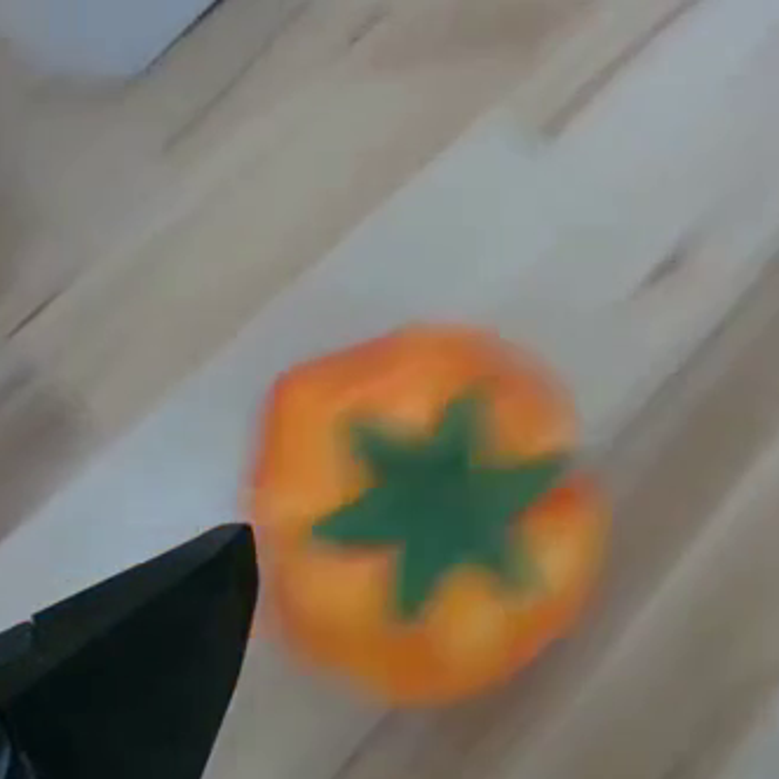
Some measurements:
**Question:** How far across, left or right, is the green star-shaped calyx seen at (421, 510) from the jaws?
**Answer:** left: 1.9 cm

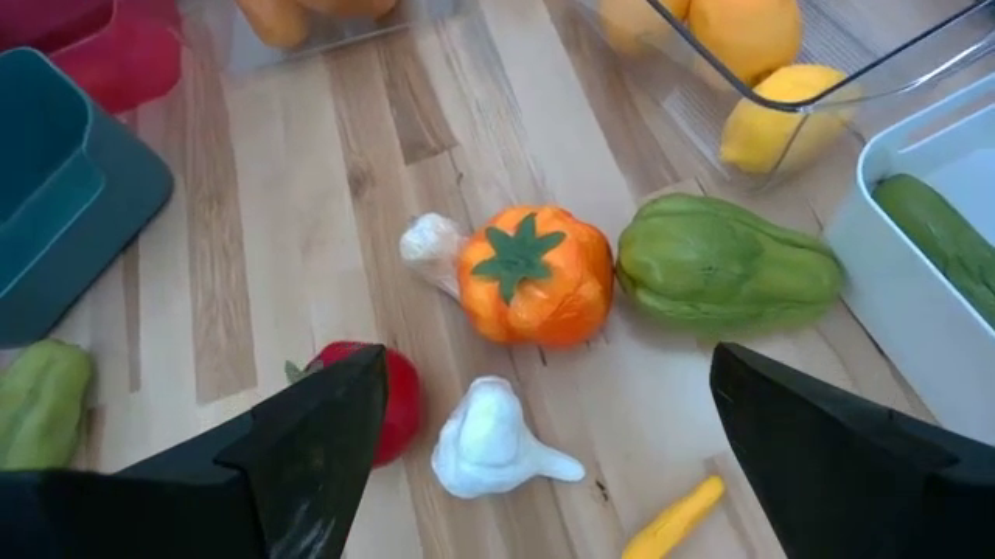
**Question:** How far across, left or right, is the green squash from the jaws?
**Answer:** right: 9.0 cm

